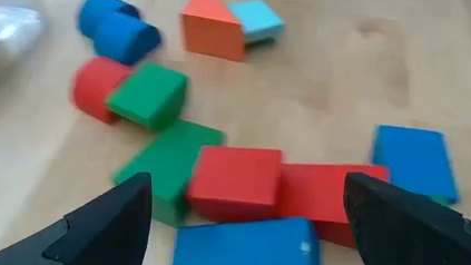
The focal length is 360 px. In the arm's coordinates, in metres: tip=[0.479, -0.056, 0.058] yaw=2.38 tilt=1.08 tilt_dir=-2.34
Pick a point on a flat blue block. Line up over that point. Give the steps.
Flat blue block: pixel (248, 263)
Where the gripper would land: (237, 253)
Gap right in the image ~ 0.004 m
Gap up in the image ~ -0.004 m
Image right, in the arm's axes = (cos(yaw), sin(yaw)) = (cos(2.38), sin(2.38)) = (-0.724, 0.690)
Image up, in the arm's axes = (-sin(yaw), cos(yaw)) = (-0.690, -0.724)
Move = gap right * image right + gap up * image up = 0.004 * (-0.724, 0.690) + (-0.004) * (-0.690, -0.724) = (0.000, 0.006) m
Target = tip + move = (0.479, -0.056) + (0.000, 0.006) = (0.479, -0.050) m
Distance to move = sqrt(0.000**2 + 0.006**2) = 0.006 m
Lined up already (within 0.02 m)? 0.006 < 0.02, so yes
